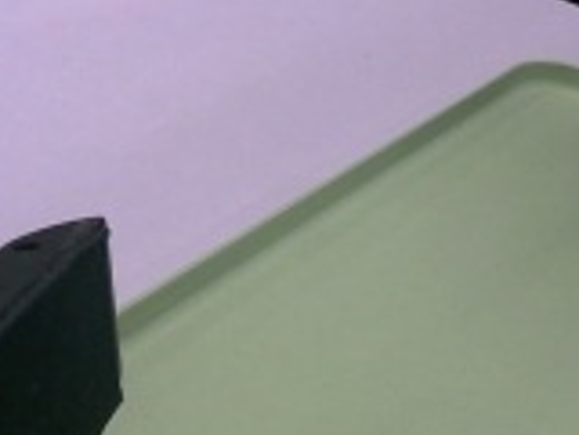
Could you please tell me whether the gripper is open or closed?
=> I can't tell, because only one dark part at the left edge is in view.
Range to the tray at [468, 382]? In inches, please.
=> approx. 10.8 inches
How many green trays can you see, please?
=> Just one.
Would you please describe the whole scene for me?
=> A pale green, tray-like object with a raised rim and a rounded corner lies on a plain, light purple surface. A dark, blocky part, probably a gripper finger, juts in at the lower left. The image is rather blurry, and the green object looks empty where it can be seen.
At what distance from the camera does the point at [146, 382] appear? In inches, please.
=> approx. 10.4 inches
